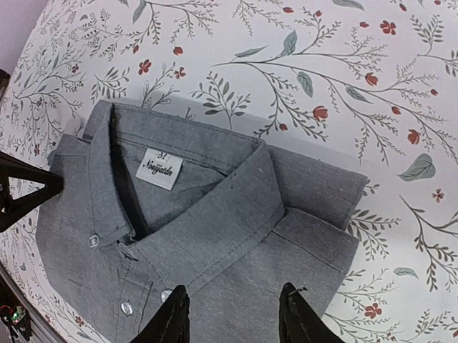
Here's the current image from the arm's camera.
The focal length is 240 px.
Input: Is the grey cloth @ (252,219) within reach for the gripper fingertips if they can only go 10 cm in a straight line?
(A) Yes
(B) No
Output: A
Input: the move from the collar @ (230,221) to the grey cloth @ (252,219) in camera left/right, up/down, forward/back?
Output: 1.3 cm right, 0.1 cm up and 0.0 cm forward.
